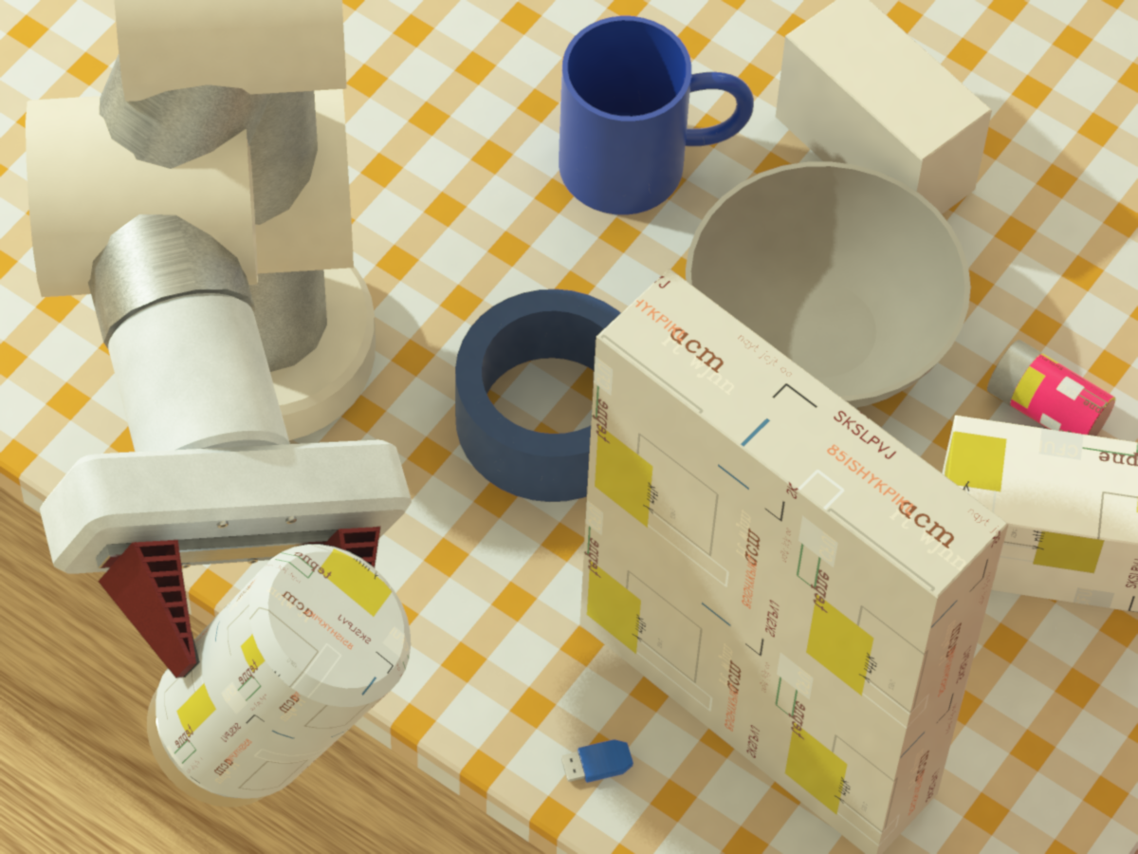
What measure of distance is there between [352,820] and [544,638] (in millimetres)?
795

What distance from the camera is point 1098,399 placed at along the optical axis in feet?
6.361

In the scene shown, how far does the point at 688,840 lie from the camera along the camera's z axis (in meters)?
1.838

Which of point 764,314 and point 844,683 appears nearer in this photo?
point 844,683

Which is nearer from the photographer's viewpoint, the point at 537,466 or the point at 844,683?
the point at 844,683

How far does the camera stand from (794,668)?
1.746 m

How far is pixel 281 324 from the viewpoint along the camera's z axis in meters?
1.897

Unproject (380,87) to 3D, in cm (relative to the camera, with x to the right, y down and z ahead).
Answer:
(-10.7, -19.3, 207.1)

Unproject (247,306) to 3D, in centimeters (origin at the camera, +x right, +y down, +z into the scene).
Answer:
(-14.5, -5.5, 165.1)

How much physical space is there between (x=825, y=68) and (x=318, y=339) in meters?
0.316

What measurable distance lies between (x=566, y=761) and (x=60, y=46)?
0.534 meters

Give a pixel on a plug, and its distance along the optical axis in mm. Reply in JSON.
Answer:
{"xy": [597, 761], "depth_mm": 1852}

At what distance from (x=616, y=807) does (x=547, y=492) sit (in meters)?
0.181

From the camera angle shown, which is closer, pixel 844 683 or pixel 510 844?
pixel 844 683

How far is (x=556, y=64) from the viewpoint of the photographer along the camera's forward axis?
6.832 ft

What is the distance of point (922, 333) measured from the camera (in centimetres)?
197.4

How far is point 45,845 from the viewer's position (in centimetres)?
264.0

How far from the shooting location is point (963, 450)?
1.876 metres
